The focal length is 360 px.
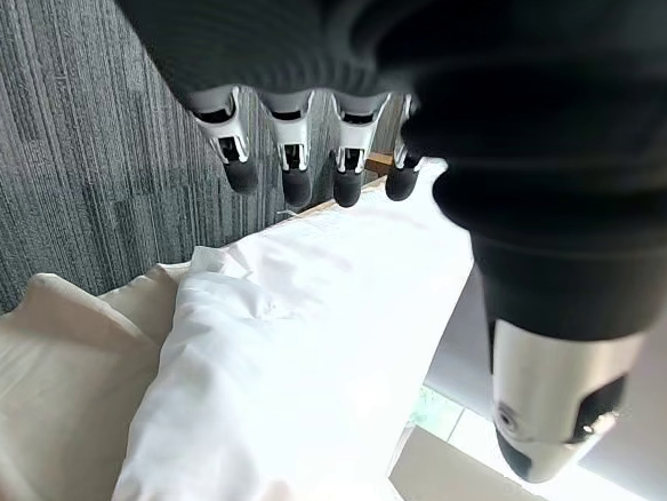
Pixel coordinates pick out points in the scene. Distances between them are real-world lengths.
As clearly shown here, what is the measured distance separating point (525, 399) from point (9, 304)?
69.4cm

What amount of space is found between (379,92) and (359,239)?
16.76 inches

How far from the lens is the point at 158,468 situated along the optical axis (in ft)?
0.762

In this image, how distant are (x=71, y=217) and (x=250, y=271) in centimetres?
35.2

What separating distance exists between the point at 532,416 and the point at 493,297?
1.02 inches

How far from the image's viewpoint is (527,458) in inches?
2.86

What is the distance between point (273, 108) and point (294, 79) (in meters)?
0.051

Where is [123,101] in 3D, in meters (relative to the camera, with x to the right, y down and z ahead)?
(-0.304, -0.216, 0.552)

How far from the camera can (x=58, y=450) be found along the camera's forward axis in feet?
0.769

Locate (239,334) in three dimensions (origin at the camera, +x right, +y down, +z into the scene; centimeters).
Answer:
(-8.1, 7.3, 30.6)

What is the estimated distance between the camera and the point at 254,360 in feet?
0.958

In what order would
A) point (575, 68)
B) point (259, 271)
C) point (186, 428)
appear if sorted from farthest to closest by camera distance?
point (259, 271), point (186, 428), point (575, 68)

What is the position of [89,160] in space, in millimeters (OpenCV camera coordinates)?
(-354, -129, 546)

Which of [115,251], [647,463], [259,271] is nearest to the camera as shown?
[259,271]

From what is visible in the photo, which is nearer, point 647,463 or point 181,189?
point 181,189

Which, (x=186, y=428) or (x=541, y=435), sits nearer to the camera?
(x=541, y=435)

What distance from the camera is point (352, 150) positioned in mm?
159

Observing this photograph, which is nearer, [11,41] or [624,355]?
[624,355]

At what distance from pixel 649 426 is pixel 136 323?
5.238 ft

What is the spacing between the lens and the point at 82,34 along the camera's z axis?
485mm

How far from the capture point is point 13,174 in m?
0.477

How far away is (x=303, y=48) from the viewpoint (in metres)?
0.068

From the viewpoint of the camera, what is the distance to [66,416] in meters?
0.255
